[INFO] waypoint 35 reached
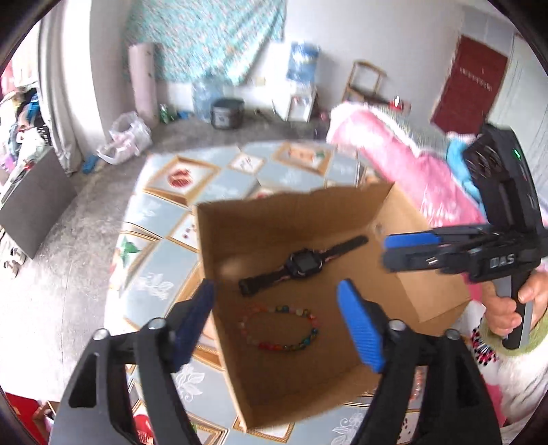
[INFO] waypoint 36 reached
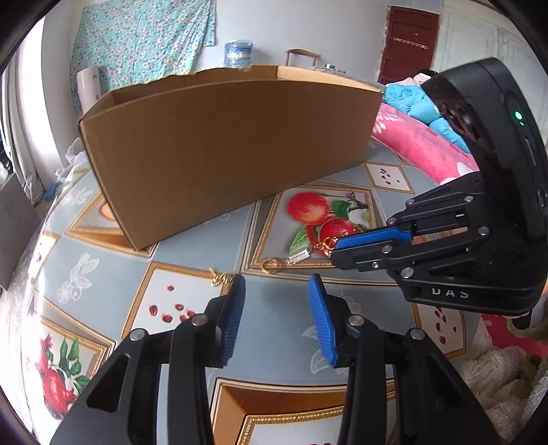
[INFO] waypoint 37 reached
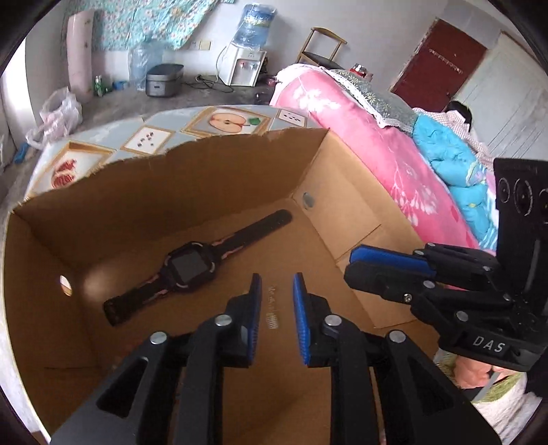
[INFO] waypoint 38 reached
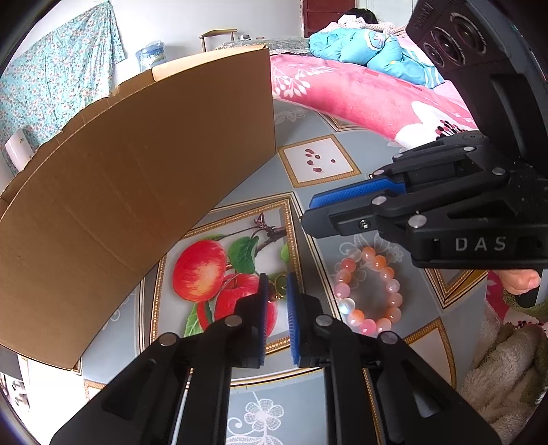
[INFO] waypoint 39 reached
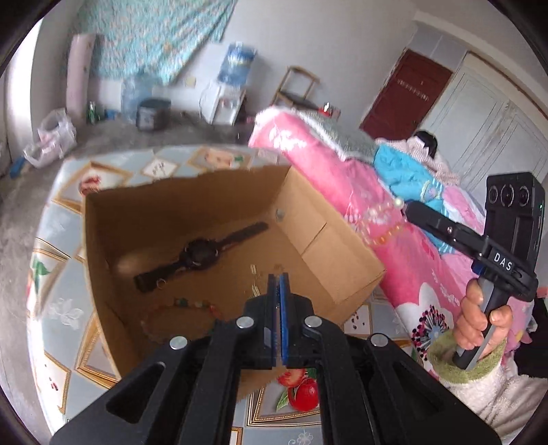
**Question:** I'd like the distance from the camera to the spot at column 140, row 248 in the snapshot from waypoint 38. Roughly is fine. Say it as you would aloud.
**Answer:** Five inches.

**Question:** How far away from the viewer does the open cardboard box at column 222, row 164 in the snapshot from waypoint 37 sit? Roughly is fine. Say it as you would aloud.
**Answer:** Seven inches.

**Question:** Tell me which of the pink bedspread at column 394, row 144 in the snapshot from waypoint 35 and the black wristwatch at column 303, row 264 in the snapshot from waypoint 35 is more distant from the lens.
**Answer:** The pink bedspread.

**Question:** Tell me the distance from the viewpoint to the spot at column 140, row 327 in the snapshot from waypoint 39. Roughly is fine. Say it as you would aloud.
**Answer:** Seven inches.

